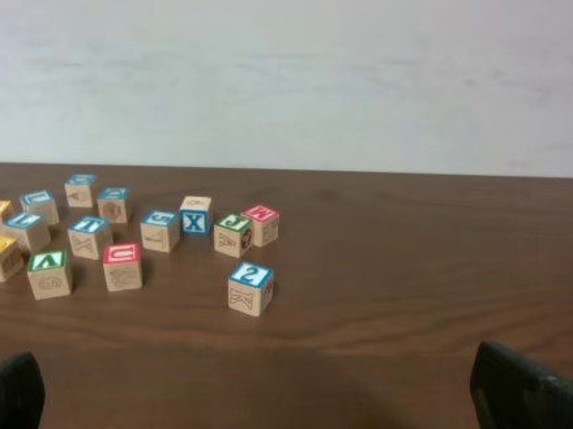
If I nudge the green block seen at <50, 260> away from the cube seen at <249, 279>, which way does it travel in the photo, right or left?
left
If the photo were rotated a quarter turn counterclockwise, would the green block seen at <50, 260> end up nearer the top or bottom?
bottom
